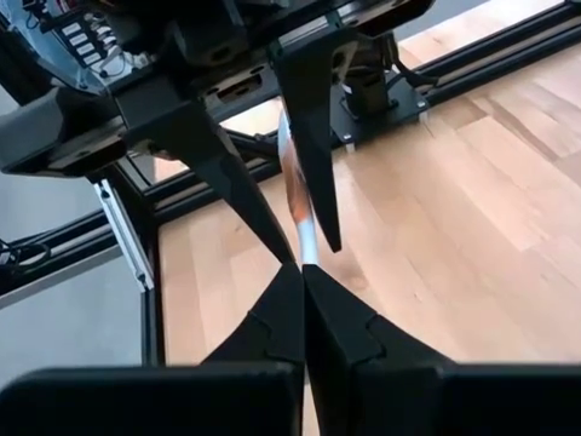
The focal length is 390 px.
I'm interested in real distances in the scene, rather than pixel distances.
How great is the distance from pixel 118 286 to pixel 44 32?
1454mm

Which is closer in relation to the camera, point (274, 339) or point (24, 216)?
point (274, 339)

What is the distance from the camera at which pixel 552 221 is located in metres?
0.40

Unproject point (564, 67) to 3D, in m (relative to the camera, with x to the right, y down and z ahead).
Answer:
(0.356, -0.196, 0.528)

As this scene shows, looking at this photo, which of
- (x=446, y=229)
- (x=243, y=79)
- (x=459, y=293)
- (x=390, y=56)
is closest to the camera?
(x=243, y=79)

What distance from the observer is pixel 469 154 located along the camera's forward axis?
48.4 cm

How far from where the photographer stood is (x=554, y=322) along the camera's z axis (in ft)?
1.12

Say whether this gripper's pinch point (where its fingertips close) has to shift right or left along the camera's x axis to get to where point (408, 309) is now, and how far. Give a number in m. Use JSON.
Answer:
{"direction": "right", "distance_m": 0.109}

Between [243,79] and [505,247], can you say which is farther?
[505,247]

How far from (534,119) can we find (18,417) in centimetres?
57.0

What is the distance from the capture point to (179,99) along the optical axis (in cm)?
13.8

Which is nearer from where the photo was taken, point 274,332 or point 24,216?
point 274,332

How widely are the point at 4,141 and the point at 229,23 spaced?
0.09 metres

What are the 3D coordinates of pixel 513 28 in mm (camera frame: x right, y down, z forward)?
(321, -273, 579)

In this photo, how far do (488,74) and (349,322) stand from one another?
0.58 m

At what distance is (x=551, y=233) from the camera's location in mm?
392

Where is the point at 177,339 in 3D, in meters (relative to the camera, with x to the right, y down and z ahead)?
(-0.128, 0.138, 0.438)

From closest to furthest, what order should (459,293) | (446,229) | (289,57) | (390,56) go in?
1. (289,57)
2. (459,293)
3. (446,229)
4. (390,56)

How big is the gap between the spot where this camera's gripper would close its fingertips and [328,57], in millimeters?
79

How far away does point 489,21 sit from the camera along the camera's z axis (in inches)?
25.08

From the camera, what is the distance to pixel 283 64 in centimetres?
13.5

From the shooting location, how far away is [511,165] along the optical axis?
17.94 inches

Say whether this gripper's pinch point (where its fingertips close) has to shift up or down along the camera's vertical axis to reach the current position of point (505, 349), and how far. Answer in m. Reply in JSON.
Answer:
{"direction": "down", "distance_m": 0.092}

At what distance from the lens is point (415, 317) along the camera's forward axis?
1.240ft

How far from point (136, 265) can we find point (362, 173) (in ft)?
1.03

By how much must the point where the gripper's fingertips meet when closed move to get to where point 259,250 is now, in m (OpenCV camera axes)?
(-0.042, 0.022, 0.374)

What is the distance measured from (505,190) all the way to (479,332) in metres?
0.17
